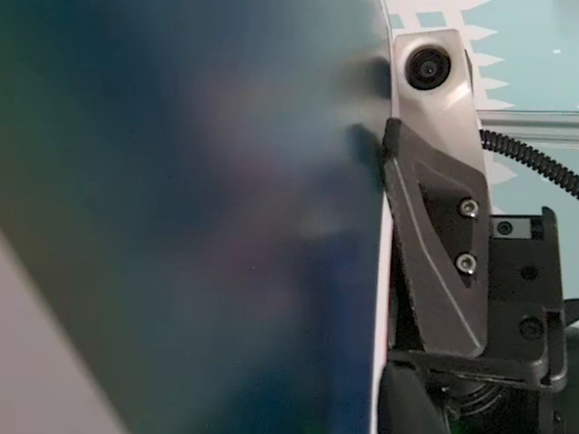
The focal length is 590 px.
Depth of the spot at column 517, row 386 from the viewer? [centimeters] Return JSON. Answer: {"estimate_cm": 23.1}
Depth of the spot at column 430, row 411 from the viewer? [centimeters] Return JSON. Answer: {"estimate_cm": 8.6}
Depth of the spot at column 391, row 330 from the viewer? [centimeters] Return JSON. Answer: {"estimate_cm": 19.0}
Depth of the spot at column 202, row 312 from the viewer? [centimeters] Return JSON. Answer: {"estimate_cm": 8.5}
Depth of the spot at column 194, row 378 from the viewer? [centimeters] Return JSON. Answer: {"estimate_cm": 8.2}
